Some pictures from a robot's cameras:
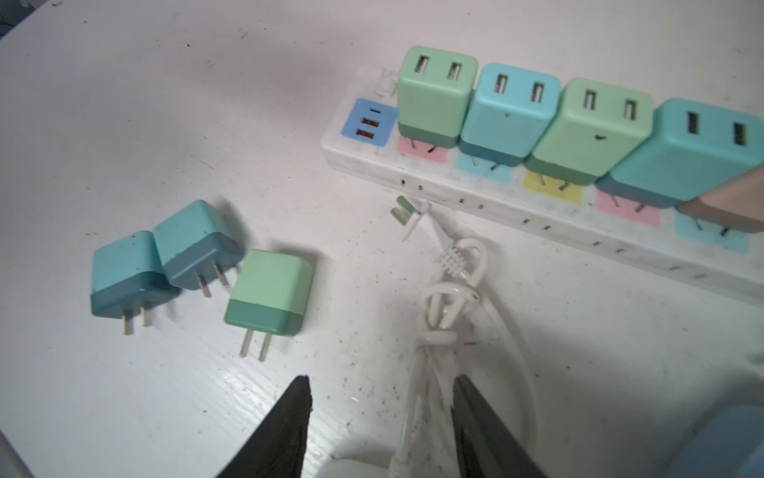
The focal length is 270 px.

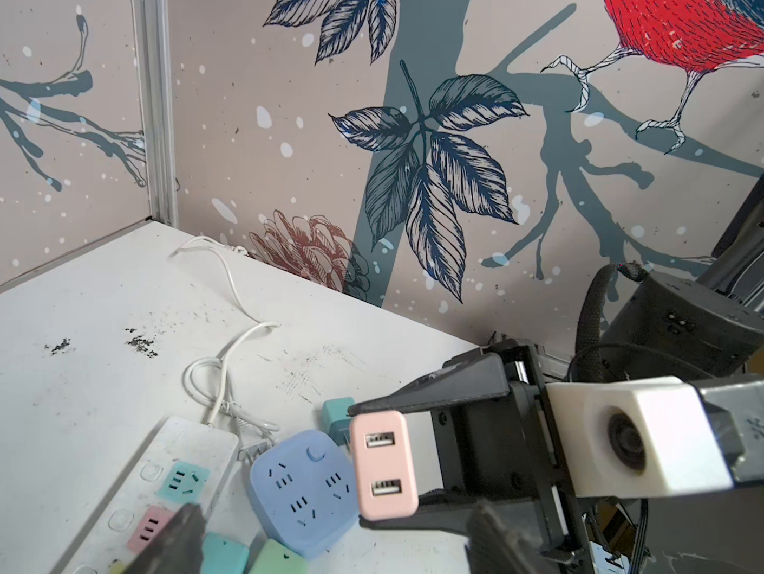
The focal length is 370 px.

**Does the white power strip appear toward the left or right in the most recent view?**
left

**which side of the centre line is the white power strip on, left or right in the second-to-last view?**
right

